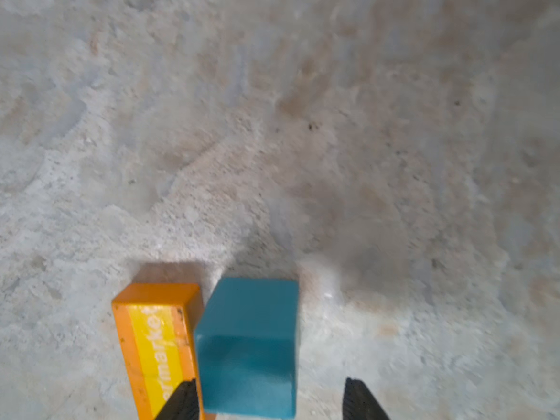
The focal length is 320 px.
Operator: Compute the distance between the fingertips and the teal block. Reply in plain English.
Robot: The teal block is 20 mm away.
